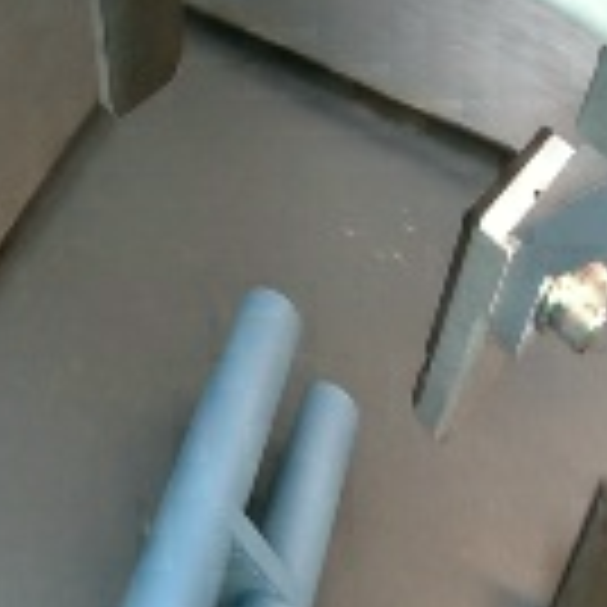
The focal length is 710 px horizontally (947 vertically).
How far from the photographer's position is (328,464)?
0.671ft

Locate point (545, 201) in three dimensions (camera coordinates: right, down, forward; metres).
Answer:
(0.035, -0.011, 0.107)

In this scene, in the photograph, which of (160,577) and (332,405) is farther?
(332,405)

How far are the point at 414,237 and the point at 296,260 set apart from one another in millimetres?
49

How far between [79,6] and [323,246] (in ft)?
0.405

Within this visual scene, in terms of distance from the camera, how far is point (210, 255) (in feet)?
0.885

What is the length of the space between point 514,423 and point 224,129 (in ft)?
0.480

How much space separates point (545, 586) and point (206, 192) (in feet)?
0.536

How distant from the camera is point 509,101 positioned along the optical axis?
303mm

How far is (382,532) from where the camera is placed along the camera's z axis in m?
0.227

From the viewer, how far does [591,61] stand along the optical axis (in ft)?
0.975

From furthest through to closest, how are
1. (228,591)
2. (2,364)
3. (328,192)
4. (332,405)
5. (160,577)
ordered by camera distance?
1. (328,192)
2. (2,364)
3. (332,405)
4. (228,591)
5. (160,577)

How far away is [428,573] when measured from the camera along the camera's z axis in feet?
0.732

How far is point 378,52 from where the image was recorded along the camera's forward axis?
1.020ft

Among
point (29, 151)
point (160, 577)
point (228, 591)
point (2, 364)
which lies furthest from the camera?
point (29, 151)

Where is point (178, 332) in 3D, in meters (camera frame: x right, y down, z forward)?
(-0.045, 0.008, 0.251)

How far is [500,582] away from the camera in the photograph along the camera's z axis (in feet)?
0.738

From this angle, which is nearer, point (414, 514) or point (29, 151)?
point (414, 514)

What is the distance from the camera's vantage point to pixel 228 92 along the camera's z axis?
1.030ft

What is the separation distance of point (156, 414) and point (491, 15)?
183mm

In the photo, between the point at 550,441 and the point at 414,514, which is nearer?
the point at 414,514

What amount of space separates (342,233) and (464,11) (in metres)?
0.088

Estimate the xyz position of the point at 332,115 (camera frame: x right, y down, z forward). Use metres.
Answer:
(0.012, -0.061, 0.316)
